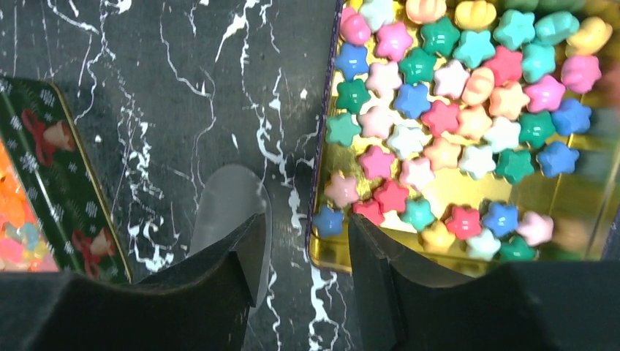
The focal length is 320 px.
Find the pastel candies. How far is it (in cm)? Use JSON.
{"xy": [439, 124], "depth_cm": 20.3}
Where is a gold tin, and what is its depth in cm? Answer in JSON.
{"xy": [581, 208], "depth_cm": 20.1}
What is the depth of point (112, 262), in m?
0.236
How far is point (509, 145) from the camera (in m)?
0.207
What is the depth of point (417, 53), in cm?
19.9
